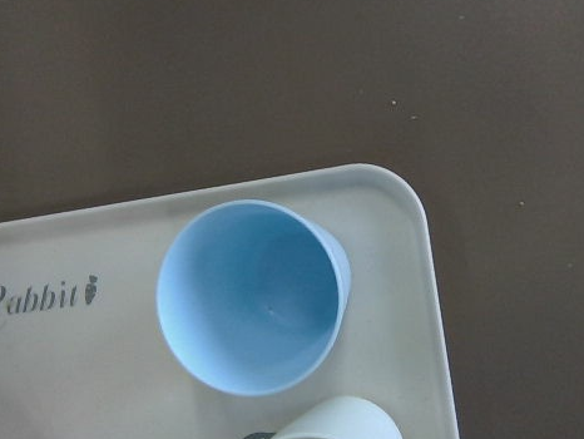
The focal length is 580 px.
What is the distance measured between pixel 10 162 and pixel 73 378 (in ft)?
0.439

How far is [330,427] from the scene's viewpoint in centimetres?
24.7

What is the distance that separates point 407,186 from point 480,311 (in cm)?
7.4

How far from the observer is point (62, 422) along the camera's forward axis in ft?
1.152

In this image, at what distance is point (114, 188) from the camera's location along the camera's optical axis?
1.125 feet

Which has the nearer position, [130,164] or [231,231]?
[231,231]

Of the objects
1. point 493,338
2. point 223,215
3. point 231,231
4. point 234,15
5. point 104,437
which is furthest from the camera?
point 104,437

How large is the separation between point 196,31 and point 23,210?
0.488 feet

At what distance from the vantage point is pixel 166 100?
0.334 metres

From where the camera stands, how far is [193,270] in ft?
0.848

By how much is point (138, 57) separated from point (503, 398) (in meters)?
0.272

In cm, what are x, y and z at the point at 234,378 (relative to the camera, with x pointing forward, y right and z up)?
(24.2, -2.3, -6.5)

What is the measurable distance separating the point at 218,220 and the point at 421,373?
0.134 meters

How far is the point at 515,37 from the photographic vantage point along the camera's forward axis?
0.929ft

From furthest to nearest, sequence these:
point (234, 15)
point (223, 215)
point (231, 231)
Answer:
point (234, 15) > point (231, 231) > point (223, 215)

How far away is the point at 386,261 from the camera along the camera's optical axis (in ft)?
0.976

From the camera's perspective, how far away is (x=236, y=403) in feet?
1.058

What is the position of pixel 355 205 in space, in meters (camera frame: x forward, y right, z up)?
(0.302, 0.033, 0.008)

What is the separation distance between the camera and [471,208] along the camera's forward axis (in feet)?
0.950

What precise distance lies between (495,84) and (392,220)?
86mm

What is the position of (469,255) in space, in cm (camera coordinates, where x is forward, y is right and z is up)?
(29.0, 9.0, -1.8)

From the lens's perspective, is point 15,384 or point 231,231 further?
point 15,384

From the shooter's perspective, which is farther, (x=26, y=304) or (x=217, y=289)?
(x=26, y=304)
